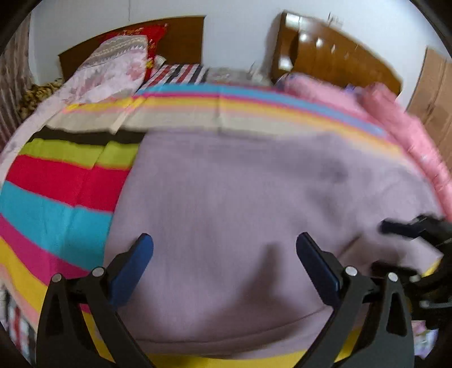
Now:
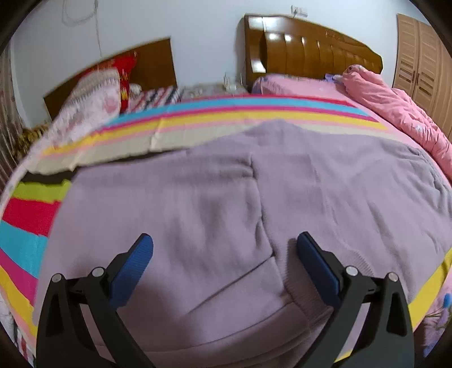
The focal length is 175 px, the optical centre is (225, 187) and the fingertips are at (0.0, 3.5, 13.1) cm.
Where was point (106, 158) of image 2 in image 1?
[167, 127]
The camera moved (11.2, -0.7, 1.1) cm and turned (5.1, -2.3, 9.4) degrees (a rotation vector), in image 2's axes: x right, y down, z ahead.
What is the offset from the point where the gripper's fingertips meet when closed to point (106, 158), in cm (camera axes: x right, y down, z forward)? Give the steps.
In image 1: (167, 127)
Lens distortion: too large to triangulate
Depth by eye ≈ 25.1 cm
Right of the camera ≈ -20.6 cm
Down from the camera ≈ -4.9 cm
Offset = (right, down, depth) - fingertips = (-20.6, -4.9, 25.1) - (0.0, 3.5, 13.1) = (-20.6, -8.4, 12.0) cm
Is that point where the fingertips would close? no
